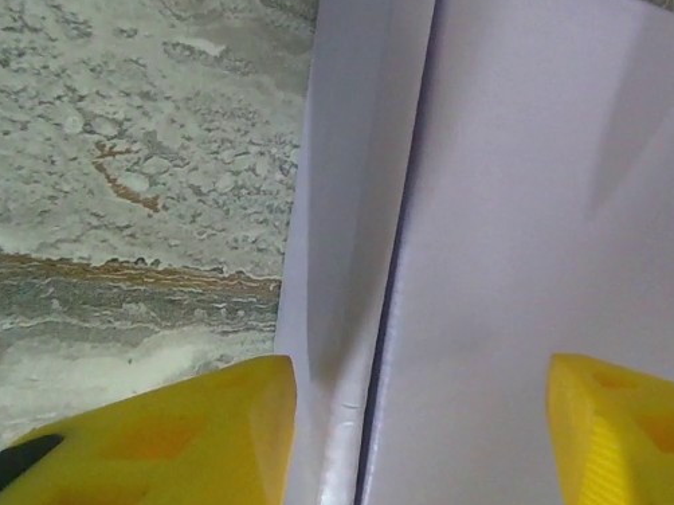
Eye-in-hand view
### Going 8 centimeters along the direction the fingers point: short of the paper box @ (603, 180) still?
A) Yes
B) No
B

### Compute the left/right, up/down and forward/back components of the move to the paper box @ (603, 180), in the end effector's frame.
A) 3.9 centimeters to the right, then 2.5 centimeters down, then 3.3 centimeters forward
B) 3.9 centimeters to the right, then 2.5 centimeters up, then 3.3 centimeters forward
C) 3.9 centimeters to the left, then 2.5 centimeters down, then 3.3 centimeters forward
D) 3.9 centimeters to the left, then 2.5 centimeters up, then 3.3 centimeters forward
B

